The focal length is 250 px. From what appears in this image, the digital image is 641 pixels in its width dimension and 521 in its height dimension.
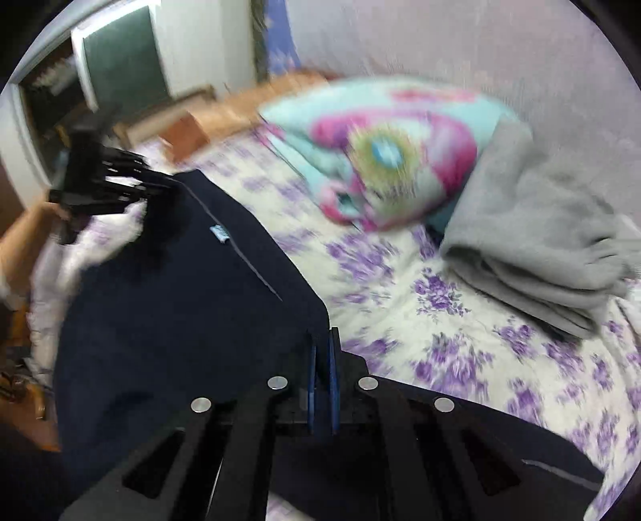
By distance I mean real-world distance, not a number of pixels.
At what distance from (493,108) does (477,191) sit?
23.0 centimetres

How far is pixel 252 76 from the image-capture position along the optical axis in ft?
3.641

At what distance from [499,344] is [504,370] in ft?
0.089

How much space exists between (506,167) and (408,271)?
6.53 inches

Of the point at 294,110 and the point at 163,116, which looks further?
the point at 163,116

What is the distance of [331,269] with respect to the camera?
240 mm

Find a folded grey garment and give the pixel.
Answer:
(540,240)

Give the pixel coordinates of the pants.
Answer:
[180, 304]

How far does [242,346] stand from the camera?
0.140 metres

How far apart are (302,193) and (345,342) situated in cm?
21.8

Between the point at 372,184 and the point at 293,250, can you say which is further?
the point at 293,250

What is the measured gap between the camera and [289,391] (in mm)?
67

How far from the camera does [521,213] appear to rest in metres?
0.172

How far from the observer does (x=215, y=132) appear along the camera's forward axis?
0.481 metres

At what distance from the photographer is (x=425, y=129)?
22.2 cm

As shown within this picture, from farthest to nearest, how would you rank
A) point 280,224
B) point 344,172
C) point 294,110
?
point 294,110 → point 280,224 → point 344,172

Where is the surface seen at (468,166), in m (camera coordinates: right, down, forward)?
(0.172, -0.125, 0.233)

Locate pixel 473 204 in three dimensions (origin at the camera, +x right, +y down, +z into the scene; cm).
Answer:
(14.2, -6.4, 19.4)

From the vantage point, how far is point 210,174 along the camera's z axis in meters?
0.404
